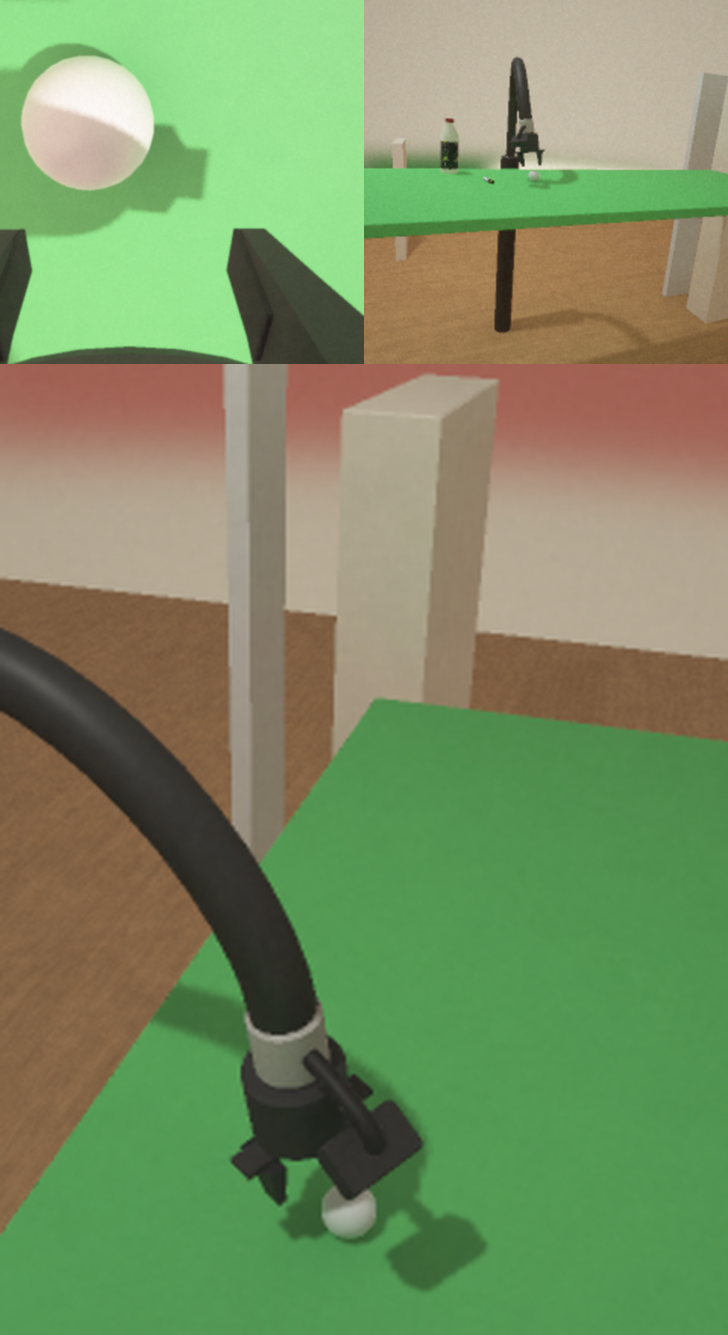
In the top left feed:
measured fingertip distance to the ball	0.035 meters.
